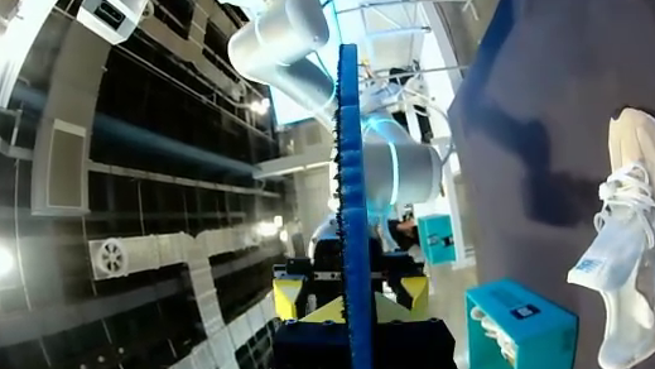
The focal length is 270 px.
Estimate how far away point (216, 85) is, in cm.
531.8
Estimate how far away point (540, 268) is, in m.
0.48
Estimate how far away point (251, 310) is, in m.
6.29
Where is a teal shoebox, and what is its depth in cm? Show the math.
Position in the image: (437, 243)
Opposite edges: (433, 215), (440, 264)
Apparent span = sqrt((440 - 433)^2 + (264 - 215)^2) = 49 px
Real span ≈ 30.3 cm
Depth = focal length * real span / apparent span = 270 * 30.3 / 49 = 167.0 cm
